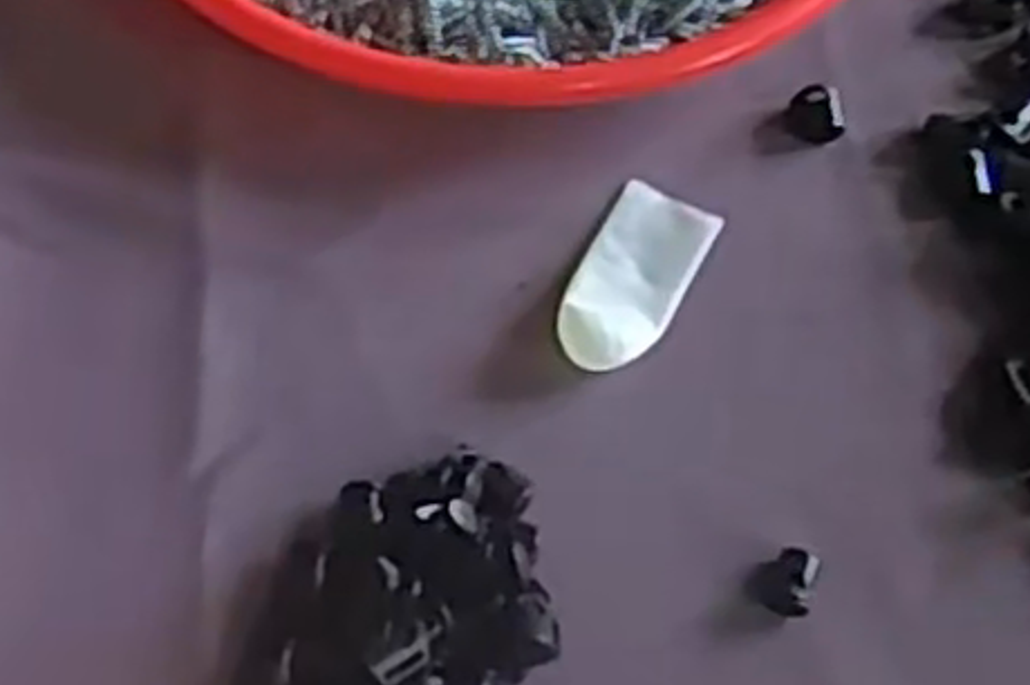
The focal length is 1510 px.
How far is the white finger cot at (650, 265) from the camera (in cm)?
37.3
